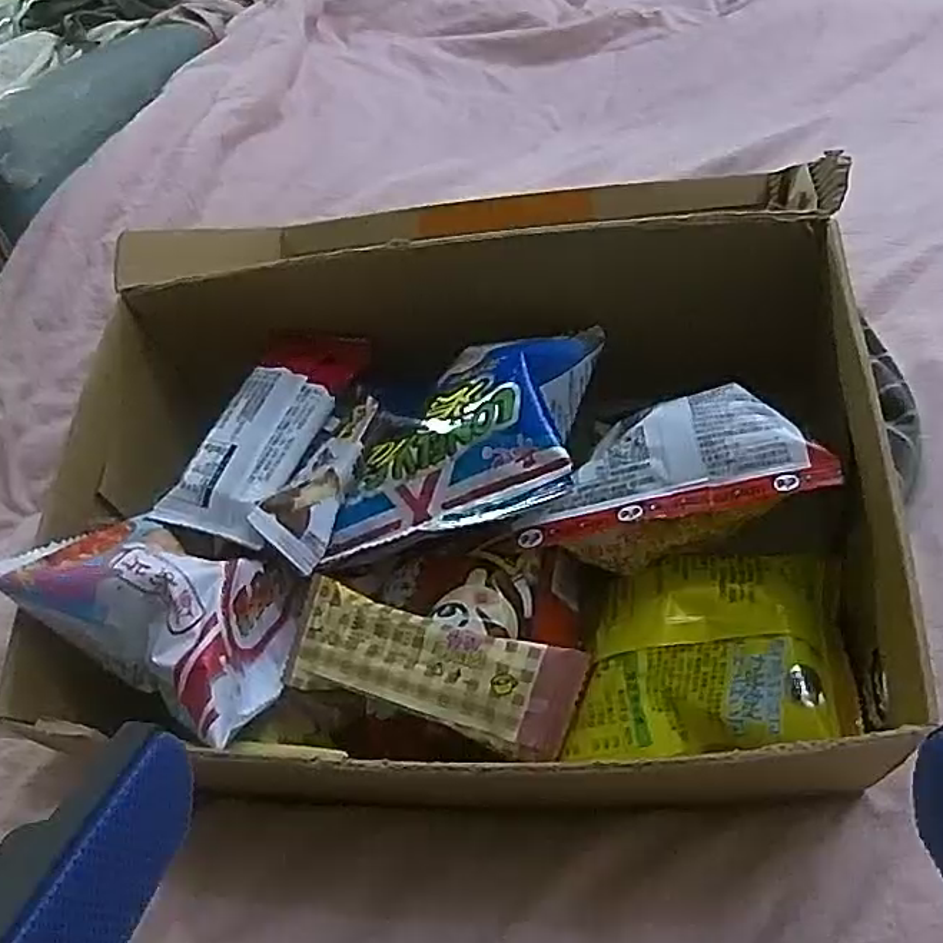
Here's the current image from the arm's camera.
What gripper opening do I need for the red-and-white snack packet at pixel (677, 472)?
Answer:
5 cm
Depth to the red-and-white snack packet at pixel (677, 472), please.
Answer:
27 cm
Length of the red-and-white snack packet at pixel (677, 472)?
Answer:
9 cm
